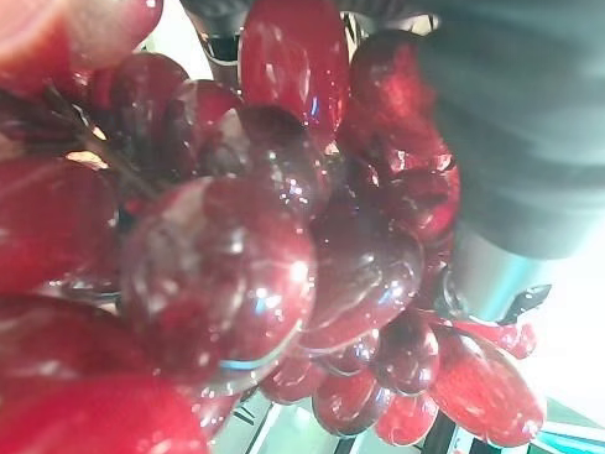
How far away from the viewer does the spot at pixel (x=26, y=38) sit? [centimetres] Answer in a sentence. Looking through the camera, the spot at pixel (x=26, y=38) is about 8.2 cm away.
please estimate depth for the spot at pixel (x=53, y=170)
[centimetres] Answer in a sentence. Relative to the camera, the spot at pixel (x=53, y=170) sits at a depth of 7.1 cm.
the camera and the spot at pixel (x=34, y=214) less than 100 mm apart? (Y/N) Y
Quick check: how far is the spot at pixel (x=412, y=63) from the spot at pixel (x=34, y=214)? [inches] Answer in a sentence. The real-world distance between the spot at pixel (x=412, y=63) and the spot at pixel (x=34, y=214) is approximately 2.7 in.
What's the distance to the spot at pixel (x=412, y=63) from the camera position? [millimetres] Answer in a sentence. The z-distance from the camera to the spot at pixel (x=412, y=63) is 71 mm.
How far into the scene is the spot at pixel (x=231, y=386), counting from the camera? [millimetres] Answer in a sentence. The range from the camera to the spot at pixel (x=231, y=386) is 64 mm.
